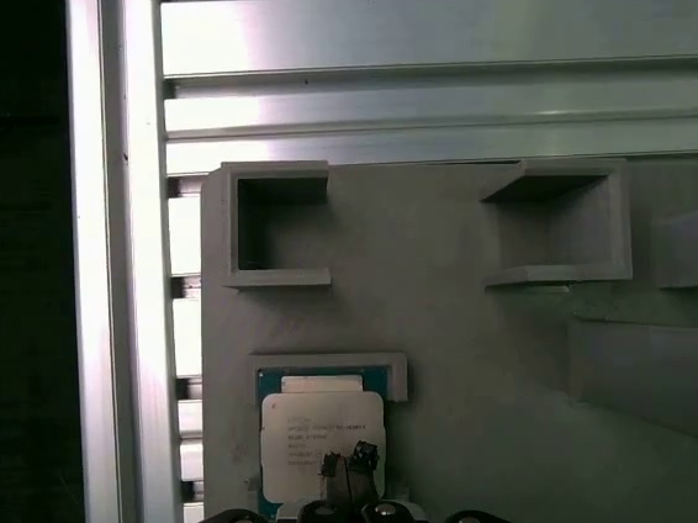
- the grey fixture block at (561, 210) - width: 5 centimeters
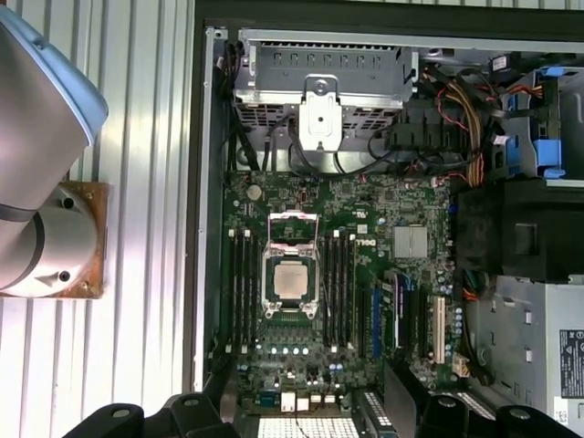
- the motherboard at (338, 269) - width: 31 centimeters
